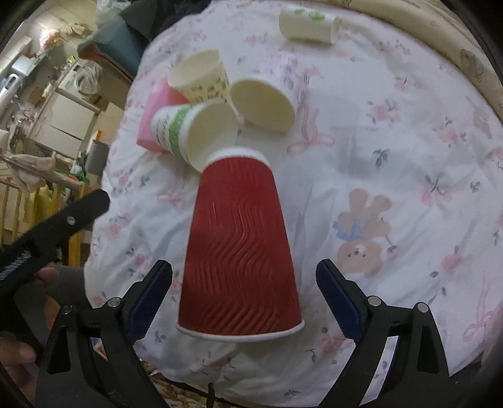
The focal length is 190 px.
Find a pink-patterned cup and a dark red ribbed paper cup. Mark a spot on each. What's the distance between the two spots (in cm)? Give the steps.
Pink-patterned cup: pixel (268, 97), depth ≈ 14.7 cm
Dark red ribbed paper cup: pixel (238, 288), depth ≈ 9.3 cm
Offset in the image plane ≈ 14.0 cm
Depth offset = 14.7 - 9.3 = 5.4 cm
Distance = √(offset in the image plane² + depth offset²) = √(14.0² + 5.4²) = 15.0 cm
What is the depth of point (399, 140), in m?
0.14
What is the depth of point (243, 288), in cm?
9.3
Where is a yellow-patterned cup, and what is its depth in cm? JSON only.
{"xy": [200, 77], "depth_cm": 16.5}
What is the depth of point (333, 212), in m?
0.15
